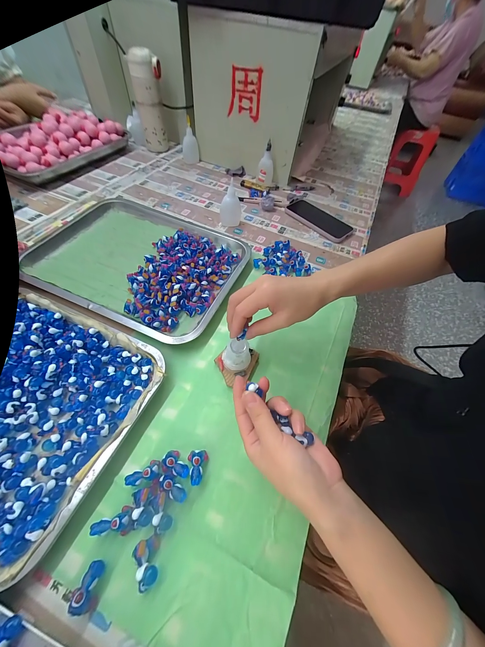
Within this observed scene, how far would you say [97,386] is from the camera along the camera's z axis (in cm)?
27.5

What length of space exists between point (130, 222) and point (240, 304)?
0.40 metres

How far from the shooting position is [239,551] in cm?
21.7

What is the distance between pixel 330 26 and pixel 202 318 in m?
0.62

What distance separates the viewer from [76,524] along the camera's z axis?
221 mm

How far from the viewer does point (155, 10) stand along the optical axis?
572mm

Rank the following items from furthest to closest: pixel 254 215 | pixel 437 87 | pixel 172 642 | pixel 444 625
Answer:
1. pixel 437 87
2. pixel 254 215
3. pixel 172 642
4. pixel 444 625

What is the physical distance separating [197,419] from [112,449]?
91 mm

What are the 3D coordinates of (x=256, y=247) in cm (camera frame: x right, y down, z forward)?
(3.0, -16.1, 48.9)

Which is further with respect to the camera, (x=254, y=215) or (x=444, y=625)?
(x=254, y=215)

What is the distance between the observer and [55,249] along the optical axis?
43.5 cm

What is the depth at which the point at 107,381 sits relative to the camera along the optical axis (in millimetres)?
285

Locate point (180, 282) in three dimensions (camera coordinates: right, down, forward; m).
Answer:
(-0.102, -0.067, 0.380)

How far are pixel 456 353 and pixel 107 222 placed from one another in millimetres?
1731

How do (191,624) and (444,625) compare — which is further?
(191,624)

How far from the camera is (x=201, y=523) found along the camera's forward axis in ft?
0.75

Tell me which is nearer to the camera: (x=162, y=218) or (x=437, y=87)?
(x=162, y=218)

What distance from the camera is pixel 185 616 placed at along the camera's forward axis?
19.3 cm

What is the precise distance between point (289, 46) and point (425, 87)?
234.7 cm

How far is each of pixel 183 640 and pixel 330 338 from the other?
0.35 m

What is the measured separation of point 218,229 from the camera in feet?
1.72

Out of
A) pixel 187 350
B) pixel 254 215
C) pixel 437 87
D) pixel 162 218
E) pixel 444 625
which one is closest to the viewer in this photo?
pixel 444 625

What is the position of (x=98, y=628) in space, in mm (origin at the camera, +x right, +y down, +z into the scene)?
(-117, 248, 188)
